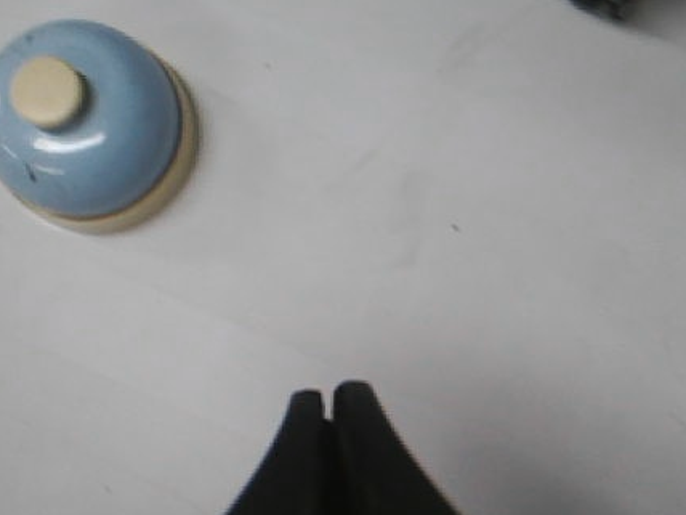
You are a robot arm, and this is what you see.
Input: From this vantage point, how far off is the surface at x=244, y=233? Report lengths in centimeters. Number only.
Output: 25
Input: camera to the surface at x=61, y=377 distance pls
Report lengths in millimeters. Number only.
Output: 248
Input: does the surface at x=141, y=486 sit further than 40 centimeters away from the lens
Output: No
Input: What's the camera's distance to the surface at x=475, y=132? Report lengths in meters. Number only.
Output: 0.26
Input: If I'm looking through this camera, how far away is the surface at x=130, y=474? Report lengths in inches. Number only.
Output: 10
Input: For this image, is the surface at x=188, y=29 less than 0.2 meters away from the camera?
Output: No
